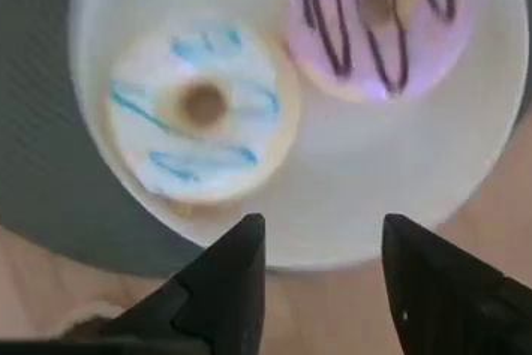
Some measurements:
Someone meant to say 'the right one' of the pink-iced donut at 381,9 and the white-iced donut at 204,89, as the camera sees them, but said 'the left one' by mistake. Which did they intend, the pink-iced donut at 381,9 or the white-iced donut at 204,89?
the pink-iced donut
If the white-iced donut at 204,89 started tipping sideways toward the pink-iced donut at 381,9, which side of the white-iced donut at 204,89, left or right as the camera sees it, would need a brace?
right
